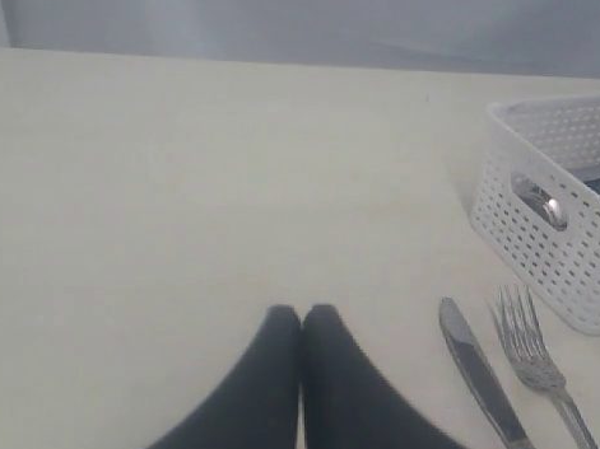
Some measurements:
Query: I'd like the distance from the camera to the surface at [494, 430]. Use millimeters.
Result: 322
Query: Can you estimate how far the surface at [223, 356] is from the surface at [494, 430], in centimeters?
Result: 14.5
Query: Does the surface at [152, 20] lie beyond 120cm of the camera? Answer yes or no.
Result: no
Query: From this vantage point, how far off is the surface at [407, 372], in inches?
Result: 13.7
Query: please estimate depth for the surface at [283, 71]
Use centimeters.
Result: 66.4
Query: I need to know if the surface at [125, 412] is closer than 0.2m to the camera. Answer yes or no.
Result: no
